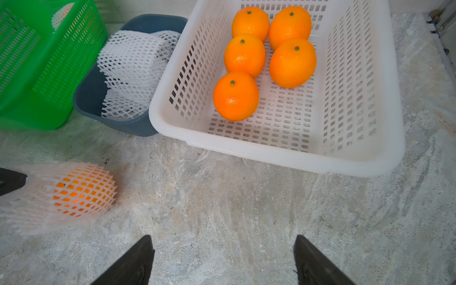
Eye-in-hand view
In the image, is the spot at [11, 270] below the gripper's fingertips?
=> yes
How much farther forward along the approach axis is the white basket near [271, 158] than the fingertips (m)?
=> 0.078
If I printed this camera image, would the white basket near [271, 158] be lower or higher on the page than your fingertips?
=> higher
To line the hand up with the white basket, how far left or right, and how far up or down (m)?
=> right: 0.050; up: 0.010
